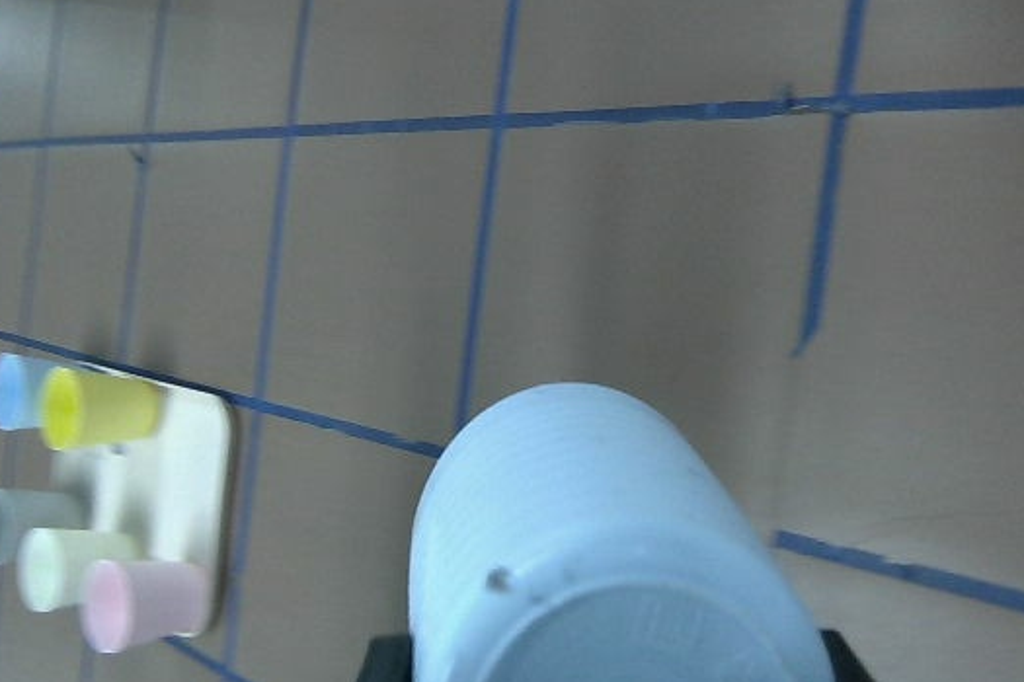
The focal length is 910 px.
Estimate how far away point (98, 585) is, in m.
0.78
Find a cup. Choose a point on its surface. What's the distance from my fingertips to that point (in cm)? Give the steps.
Where the fingertips would meet: at (603, 677), depth ≈ 16.0 cm
Cup: at (135, 603), depth ≈ 74.7 cm
Forward = object depth - fingertip depth = 74.7 - 16.0 = 58.7 cm
Right of the fingertips ≈ -34.2 cm
Down from the fingertips ≈ 15.0 cm
Total distance = sqrt(forward^2 + right^2 + down^2) = sqrt(58.7^2 + (-34.2)^2 + 15.0^2) = 69.6 cm
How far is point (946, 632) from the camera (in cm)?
43.6
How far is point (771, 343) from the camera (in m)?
0.50
